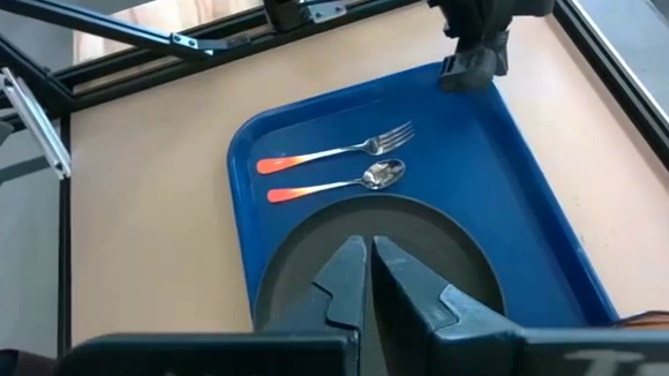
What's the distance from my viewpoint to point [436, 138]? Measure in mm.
It's 488 millimetres away.
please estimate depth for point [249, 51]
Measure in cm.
I'd estimate 58.4 centimetres.
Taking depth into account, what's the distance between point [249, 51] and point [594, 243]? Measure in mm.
roughly 533 millimetres
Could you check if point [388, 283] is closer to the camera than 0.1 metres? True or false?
true
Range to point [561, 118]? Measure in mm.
Looks like 479 millimetres.
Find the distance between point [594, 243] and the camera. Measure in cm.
Depth: 41.4 centimetres.
